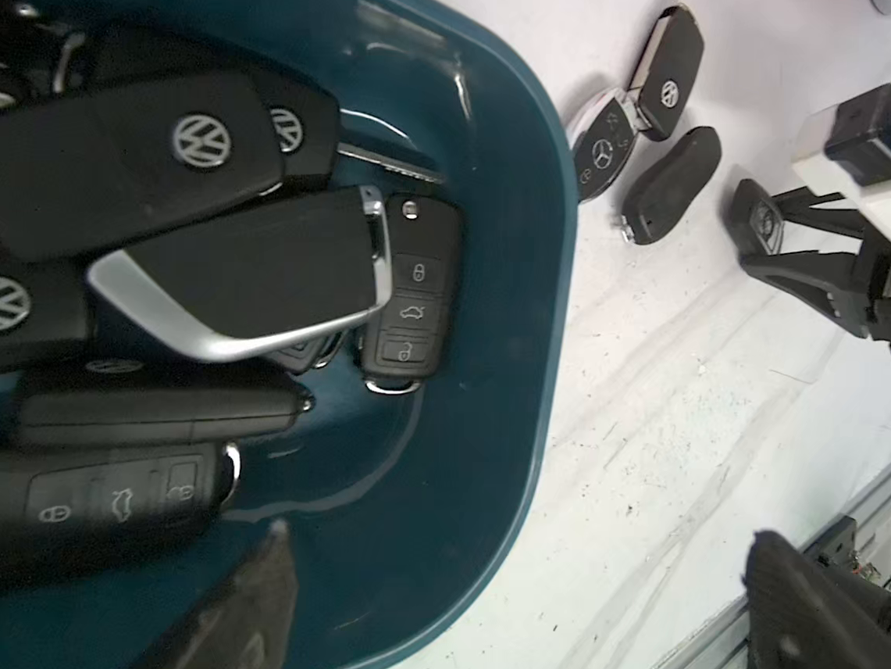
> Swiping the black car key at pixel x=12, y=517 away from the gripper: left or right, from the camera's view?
Left
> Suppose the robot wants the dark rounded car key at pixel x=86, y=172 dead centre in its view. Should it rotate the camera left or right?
Left
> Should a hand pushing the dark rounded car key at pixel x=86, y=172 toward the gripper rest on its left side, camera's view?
Yes
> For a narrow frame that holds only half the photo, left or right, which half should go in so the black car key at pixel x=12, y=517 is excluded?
Right
